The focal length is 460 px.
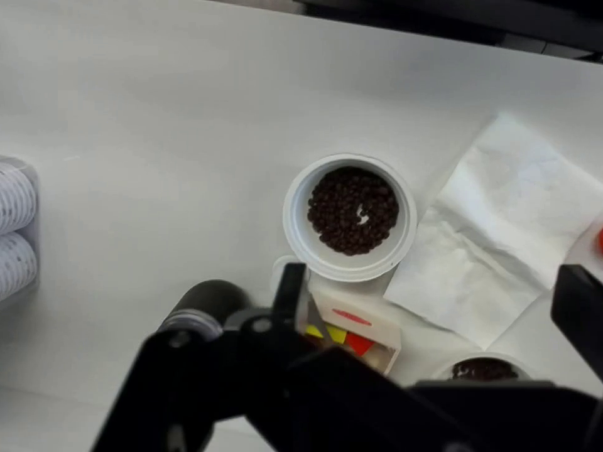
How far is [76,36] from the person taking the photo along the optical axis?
22.47 inches

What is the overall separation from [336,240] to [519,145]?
239 millimetres

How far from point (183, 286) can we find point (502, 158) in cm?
43.5

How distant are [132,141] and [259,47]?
0.645ft

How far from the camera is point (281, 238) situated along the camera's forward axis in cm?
58.8

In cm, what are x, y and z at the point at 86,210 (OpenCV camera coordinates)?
(-27.9, -2.0, 62.9)

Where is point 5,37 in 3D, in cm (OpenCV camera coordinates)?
(-35.1, -22.6, 58.7)

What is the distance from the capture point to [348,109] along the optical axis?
1.750ft

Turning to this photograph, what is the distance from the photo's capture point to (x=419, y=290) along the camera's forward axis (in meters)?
0.561

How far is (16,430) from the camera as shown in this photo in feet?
2.225

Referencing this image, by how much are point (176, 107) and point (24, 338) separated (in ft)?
1.359

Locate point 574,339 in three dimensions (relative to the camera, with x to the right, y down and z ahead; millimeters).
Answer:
(86, 36, 139)

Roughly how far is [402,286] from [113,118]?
0.412m

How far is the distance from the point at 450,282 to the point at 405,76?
251mm

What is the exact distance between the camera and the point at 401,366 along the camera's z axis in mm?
599

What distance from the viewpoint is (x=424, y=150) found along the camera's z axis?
53.0 cm

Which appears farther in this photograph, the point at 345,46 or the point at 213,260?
the point at 213,260

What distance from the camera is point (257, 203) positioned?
58.2 cm

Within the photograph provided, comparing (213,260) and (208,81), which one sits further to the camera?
(213,260)

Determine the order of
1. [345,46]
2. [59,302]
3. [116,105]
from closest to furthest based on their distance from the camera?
[345,46], [116,105], [59,302]

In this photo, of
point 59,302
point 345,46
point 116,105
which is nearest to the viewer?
point 345,46

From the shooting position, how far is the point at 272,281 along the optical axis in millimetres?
611

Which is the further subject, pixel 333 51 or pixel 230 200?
pixel 230 200
